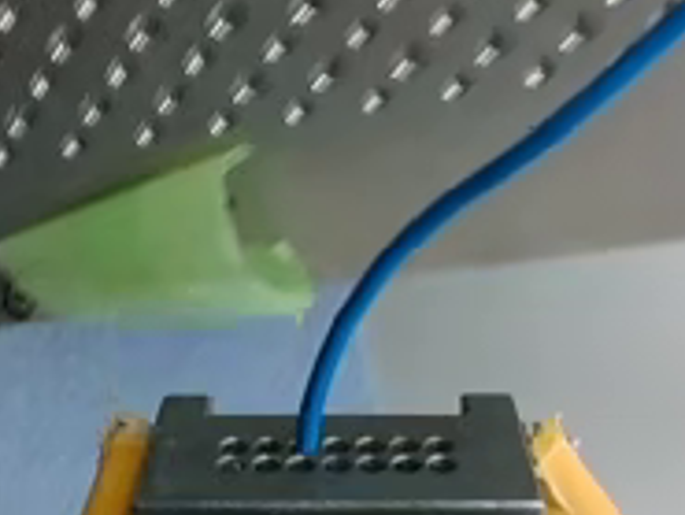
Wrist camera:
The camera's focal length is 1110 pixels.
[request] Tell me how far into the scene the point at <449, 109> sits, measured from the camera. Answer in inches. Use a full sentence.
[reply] The z-distance from the camera to the point at <449, 109> is 11.2 in.
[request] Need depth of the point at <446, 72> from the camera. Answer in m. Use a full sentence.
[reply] Seen from the camera, the point at <446, 72> lies at a depth of 0.277 m.
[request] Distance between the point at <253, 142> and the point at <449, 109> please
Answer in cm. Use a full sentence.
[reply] As the crow flies, the point at <253, 142> to the point at <449, 109> is 5.2 cm.
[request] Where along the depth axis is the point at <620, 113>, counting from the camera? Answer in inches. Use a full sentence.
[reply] The camera is separated from the point at <620, 113> by 11.3 in.
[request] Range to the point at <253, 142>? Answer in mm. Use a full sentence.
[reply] The point at <253, 142> appears at a camera distance of 294 mm.
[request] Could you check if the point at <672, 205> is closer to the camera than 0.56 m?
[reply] yes
